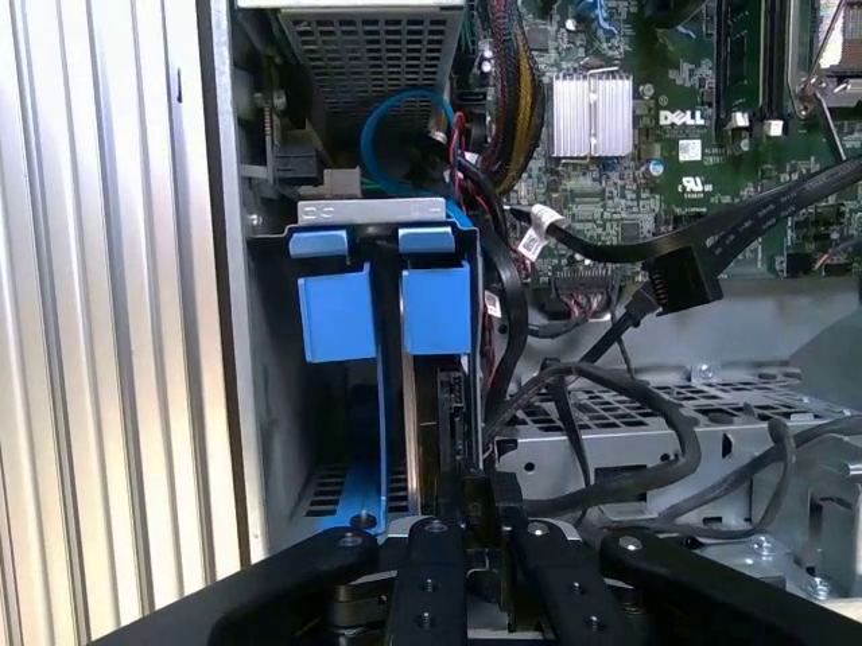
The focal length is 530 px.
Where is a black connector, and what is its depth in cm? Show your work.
Position in the image: (683, 281)
Endpoints: (673, 250), (693, 308)
Span in the image = √((693 − 673)² + (308 − 250)²) = 61 px
Real span ≈ 1.4 cm
Distance = focal length × real span / span in the image = 530 × 1.4 / 61 = 12.2 cm
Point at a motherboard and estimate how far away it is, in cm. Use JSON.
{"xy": [722, 135], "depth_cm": 29.7}
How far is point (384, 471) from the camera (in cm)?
20.7
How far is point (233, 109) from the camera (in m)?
0.141
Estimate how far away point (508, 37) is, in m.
0.211
